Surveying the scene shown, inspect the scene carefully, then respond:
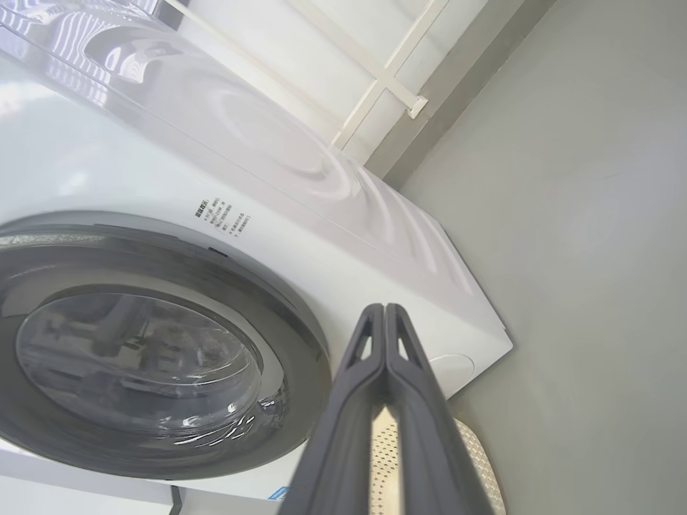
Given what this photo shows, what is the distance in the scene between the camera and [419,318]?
1.553 feet

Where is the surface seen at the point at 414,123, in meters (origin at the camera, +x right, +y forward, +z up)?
(0.239, 1.211, 0.453)

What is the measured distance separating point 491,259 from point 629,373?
13.48 inches

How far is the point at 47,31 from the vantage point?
1.185 feet

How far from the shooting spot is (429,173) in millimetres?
1117

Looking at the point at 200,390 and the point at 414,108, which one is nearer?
the point at 200,390

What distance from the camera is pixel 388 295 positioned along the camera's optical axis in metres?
0.446

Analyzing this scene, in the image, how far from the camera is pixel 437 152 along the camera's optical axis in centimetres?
113.4

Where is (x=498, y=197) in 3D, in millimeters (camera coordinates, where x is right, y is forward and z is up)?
(348, 782, 138)

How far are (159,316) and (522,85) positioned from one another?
992 mm

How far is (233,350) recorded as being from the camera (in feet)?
1.628

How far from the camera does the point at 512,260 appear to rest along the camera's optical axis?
0.657 meters

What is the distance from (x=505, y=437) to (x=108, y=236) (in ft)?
1.864

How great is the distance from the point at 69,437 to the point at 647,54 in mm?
1179

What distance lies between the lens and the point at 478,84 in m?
1.080

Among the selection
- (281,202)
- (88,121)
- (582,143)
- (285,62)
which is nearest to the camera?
(88,121)

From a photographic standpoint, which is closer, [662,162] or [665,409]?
[665,409]

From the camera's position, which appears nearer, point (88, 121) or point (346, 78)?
point (88, 121)

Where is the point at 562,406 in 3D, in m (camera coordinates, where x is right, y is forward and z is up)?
(0.305, 0.449, -0.208)

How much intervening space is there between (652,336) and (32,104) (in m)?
0.689

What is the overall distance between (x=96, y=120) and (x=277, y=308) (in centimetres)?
23.0

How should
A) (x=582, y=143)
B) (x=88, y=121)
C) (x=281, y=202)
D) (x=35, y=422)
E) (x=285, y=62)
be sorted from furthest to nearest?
1. (x=285, y=62)
2. (x=582, y=143)
3. (x=35, y=422)
4. (x=281, y=202)
5. (x=88, y=121)

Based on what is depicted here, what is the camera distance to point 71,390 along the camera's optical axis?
514 mm
